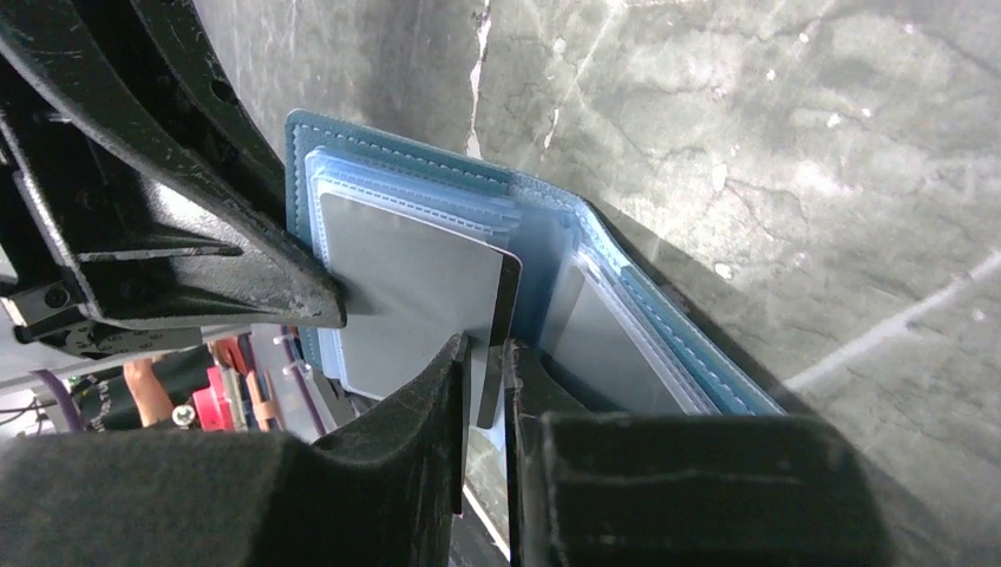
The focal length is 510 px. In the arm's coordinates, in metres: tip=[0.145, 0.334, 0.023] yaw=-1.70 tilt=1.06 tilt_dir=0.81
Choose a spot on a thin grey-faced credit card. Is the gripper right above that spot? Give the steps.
Thin grey-faced credit card: pixel (429, 280)
Where the gripper would land: (490, 345)
Offset right in the picture ≈ -0.006 m
Offset up in the picture ≈ 0.021 m
Picture right, in the arm's axes = (cos(yaw), sin(yaw)) = (cos(-1.70), sin(-1.70)) = (-0.129, -0.992)
Picture up, in the arm's axes = (-sin(yaw), cos(yaw)) = (0.992, -0.129)
Move = offset right × picture right + offset up × picture up = -0.006 × (-0.129, -0.992) + 0.021 × (0.992, -0.129) = (0.022, 0.003) m
New position = tip + move = (0.145, 0.334) + (0.022, 0.003) = (0.167, 0.337) m
Distance to move = √(0.022² + 0.003²) = 0.022 m
Lined up (within 0.02 m)? 0.022 ≥ 0.02, so no
